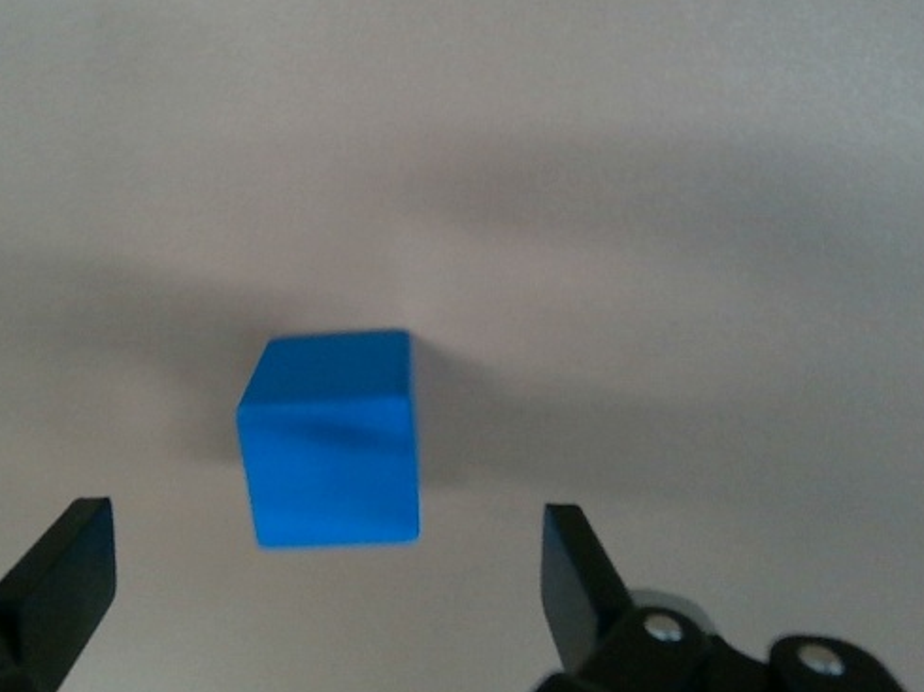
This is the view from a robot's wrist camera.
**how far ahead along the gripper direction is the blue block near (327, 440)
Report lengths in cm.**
Approximately 4.5 cm.

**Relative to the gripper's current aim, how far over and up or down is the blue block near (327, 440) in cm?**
0.5 cm to the left; 0.2 cm up.

